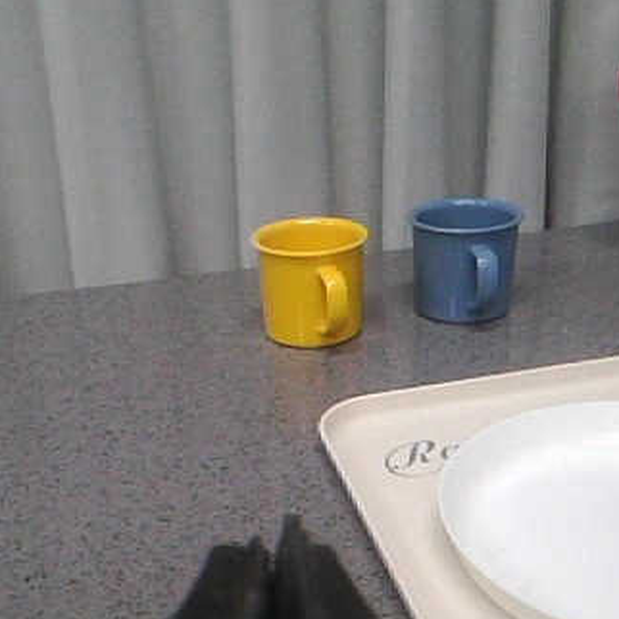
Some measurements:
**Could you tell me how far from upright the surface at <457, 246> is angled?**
4 deg.

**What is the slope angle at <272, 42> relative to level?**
89 deg.

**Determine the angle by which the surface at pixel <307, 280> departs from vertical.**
5 deg.

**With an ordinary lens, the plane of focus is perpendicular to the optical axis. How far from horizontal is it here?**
69 deg.

